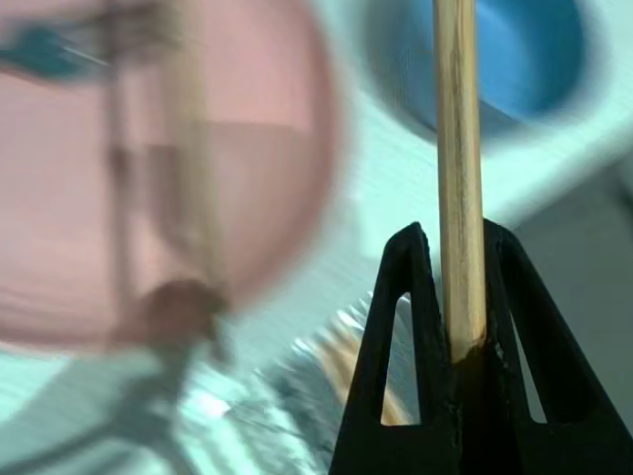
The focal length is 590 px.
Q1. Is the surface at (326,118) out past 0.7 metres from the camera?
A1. no

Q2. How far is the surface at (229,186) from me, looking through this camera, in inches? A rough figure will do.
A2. 11 inches

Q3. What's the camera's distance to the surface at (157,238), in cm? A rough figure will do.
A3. 26 centimetres

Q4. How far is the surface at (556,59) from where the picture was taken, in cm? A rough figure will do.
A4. 34 centimetres

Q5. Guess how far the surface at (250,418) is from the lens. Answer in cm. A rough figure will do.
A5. 26 centimetres

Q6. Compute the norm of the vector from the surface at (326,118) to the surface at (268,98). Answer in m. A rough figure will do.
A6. 0.03 metres

